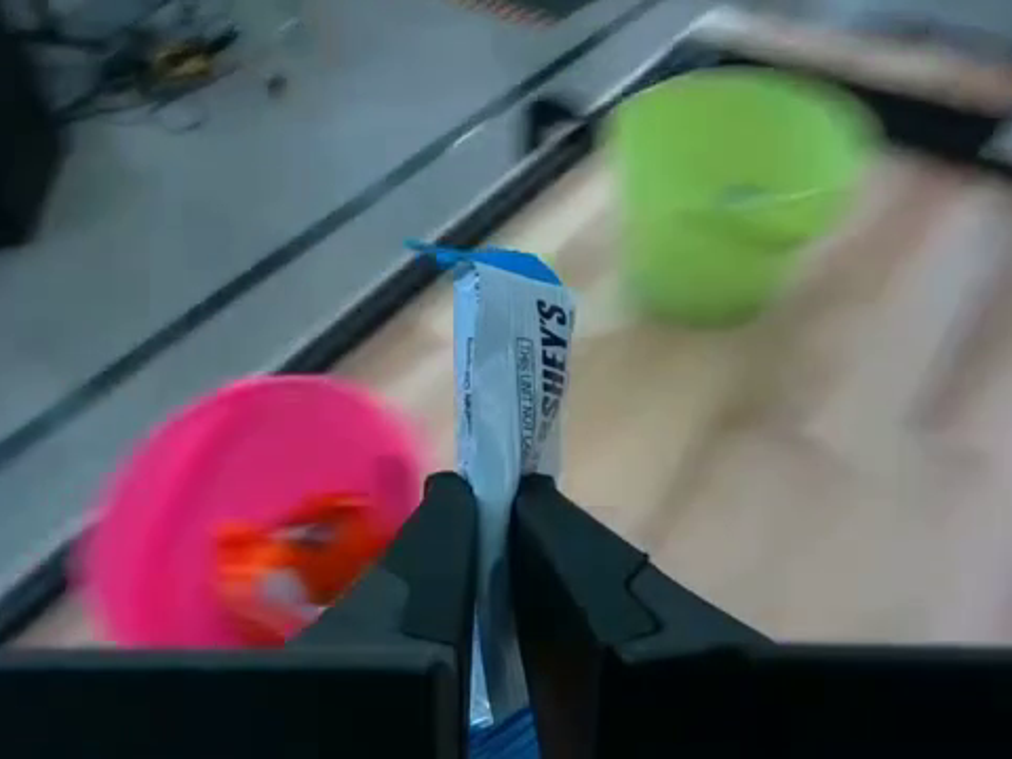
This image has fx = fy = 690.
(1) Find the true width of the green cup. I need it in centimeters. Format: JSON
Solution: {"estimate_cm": 13.0}
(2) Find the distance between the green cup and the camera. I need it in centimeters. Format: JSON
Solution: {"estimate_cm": 47.9}
